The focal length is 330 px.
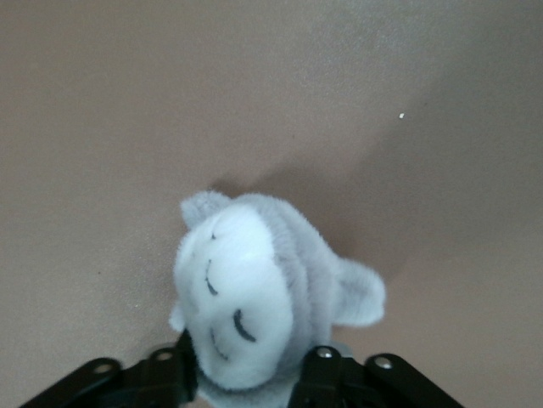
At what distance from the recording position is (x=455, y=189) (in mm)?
177

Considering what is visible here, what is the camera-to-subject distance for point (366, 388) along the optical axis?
0.339 ft

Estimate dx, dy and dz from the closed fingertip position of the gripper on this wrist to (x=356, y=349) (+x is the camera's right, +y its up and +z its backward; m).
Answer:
(0.059, -0.024, -0.026)

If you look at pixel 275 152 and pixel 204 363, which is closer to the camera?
pixel 204 363

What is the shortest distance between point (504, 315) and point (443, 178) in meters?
0.087

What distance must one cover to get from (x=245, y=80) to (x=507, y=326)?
0.201 meters

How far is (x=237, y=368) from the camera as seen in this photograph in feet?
0.394

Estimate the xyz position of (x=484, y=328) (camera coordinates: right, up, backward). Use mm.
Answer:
(121, -70, -185)

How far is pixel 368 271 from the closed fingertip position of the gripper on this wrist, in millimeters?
65

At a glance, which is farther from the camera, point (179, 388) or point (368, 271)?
point (368, 271)

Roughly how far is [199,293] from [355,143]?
0.111 m

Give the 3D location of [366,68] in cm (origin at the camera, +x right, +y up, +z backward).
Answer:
(4.9, 7.2, -17.2)

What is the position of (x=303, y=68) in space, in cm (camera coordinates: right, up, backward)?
(1.6, 7.3, -17.4)

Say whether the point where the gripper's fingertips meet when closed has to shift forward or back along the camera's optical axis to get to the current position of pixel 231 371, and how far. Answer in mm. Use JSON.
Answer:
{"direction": "back", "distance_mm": 43}

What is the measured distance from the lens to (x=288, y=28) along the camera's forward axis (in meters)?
0.172

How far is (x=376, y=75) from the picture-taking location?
0.565 ft

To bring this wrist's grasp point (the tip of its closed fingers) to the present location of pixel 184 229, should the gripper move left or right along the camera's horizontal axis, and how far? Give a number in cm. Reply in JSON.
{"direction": "left", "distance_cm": 4.0}

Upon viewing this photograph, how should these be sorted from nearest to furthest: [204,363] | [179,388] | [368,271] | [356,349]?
1. [179,388]
2. [204,363]
3. [368,271]
4. [356,349]

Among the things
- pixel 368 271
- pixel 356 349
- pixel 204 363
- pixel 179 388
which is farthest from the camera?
pixel 356 349

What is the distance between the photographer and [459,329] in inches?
7.33

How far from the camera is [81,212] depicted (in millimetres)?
189

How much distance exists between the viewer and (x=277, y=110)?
17.7 centimetres

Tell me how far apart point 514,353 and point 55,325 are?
0.271 metres

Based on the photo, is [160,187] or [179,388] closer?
[179,388]

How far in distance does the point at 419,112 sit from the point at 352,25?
57 millimetres

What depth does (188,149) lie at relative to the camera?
18.2cm

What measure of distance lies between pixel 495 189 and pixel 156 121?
18.8cm
